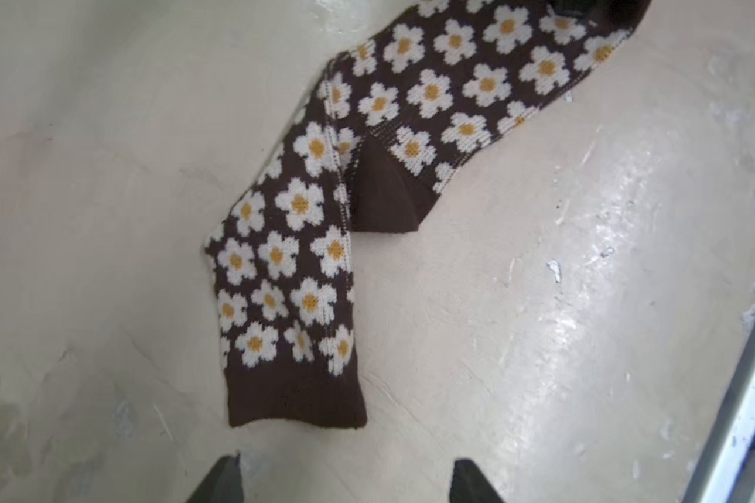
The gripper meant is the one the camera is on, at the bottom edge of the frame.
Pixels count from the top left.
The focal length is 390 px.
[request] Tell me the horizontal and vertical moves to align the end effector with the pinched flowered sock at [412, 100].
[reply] right 0.026 m, up 0.066 m
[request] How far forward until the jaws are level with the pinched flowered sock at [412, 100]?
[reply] 0.139 m
